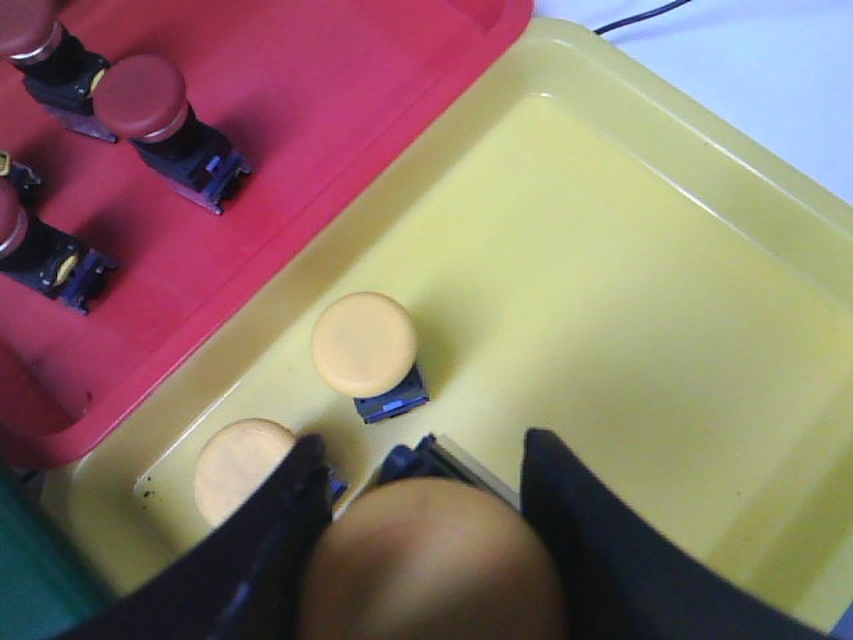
**Question:** Which side of centre would the yellow tray at (620,279) appear on in a copy of this photo wrongly mirrored left-to-right twice, left or right?
A: left
B: right
**Answer:** B

**Question:** Where should a robot be, left or right of the yellow tray at (620,279), to push it away from the side edge of the picture it's nearest?
A: left
B: right
**Answer:** B

